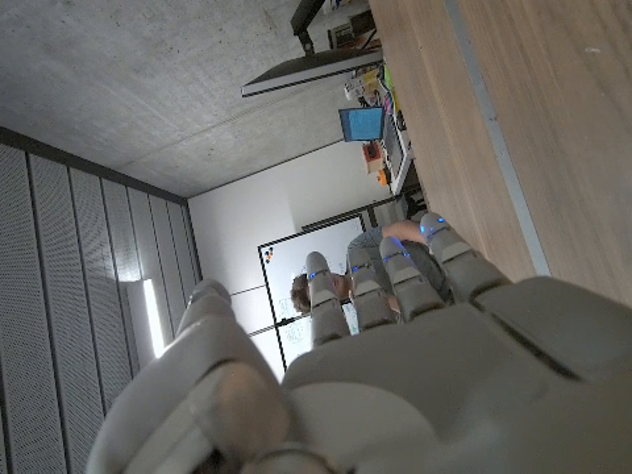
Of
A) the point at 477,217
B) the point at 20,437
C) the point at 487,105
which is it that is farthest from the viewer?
the point at 20,437

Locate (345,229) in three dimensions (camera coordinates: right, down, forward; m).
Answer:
(0.194, -0.041, 1.991)

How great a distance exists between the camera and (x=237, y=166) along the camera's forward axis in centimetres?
226.1

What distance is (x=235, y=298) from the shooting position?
2320mm

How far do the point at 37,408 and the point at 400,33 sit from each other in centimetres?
167.6

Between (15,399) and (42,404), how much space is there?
0.104m

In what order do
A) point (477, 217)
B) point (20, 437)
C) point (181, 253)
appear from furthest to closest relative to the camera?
point (181, 253)
point (20, 437)
point (477, 217)

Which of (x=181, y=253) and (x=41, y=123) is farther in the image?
(x=181, y=253)

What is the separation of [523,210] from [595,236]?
0.065m

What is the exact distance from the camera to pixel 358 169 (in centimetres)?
229.0

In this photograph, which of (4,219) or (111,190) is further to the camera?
(111,190)

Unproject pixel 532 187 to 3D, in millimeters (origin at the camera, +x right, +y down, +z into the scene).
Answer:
(157, -32, 224)

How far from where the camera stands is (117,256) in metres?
1.674

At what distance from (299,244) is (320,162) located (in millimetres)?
684

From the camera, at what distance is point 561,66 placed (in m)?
0.175

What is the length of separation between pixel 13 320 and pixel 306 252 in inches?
59.04

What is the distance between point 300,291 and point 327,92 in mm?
1201

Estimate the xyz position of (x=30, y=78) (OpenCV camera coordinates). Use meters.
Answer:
(-1.158, -0.590, 1.145)

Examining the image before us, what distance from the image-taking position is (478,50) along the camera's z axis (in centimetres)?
24.9

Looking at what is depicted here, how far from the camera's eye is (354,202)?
2269 millimetres

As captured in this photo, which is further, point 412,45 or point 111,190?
point 111,190

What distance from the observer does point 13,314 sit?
43.68 inches

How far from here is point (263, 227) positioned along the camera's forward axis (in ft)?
7.707
